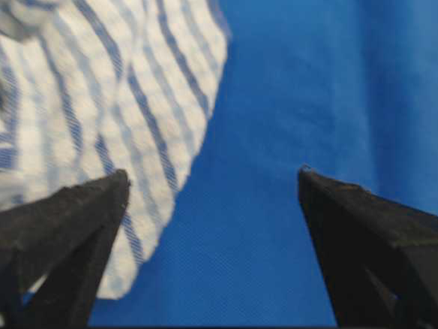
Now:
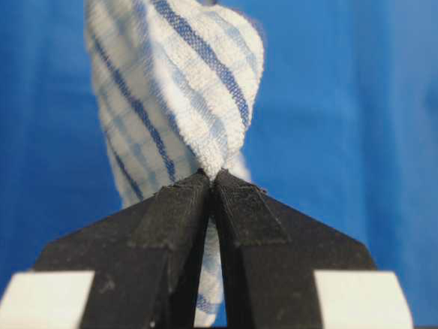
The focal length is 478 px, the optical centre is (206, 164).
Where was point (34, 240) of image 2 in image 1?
out of view
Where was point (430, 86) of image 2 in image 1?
out of view
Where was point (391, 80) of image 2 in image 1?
out of view
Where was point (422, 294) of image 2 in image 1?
out of view
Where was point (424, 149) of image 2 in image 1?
out of view
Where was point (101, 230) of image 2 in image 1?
on the gripper
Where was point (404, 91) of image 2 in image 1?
out of view
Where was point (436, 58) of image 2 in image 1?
out of view
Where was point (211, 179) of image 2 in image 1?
moved
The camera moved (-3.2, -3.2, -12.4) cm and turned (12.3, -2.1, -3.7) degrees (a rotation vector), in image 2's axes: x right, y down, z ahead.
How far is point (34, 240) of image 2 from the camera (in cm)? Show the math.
Same point in image 1: out of view, so can't triangulate
Estimated depth ≈ 36.6 cm
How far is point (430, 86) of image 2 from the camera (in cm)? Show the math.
Same point in image 1: out of view, so can't triangulate
Estimated depth ≈ 40.2 cm
